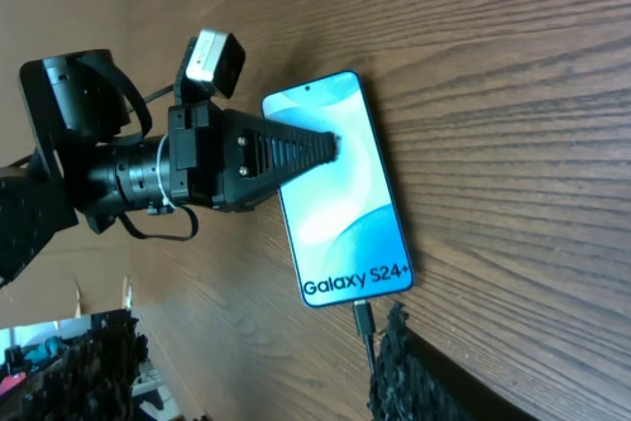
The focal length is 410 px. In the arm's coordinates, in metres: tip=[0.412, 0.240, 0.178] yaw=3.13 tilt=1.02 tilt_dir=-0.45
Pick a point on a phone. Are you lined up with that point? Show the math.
Phone: at (338, 206)
Where the gripper would land if lowered straight down: (578, 252)
Gap right in the picture ≈ -0.127 m
Gap up in the picture ≈ 0.014 m
Picture right, in the arm's axes = (cos(yaw), sin(yaw)) = (cos(3.13), sin(3.13)) = (-1.000, 0.012)
Picture up, in the arm's axes = (-sin(yaw), cos(yaw)) = (-0.012, -1.000)
Move = gap right × picture right + gap up × picture up = -0.127 × (-1.000, 0.012) + 0.014 × (-0.012, -1.000) = (0.127, -0.016) m
Target = tip + move = (0.412, 0.240) + (0.127, -0.016) = (0.539, 0.224) m
Distance to move = √(0.127² + (-0.016)²) = 0.128 m
Lined up (within 0.02 m)? 0.128 ≥ 0.02, so no
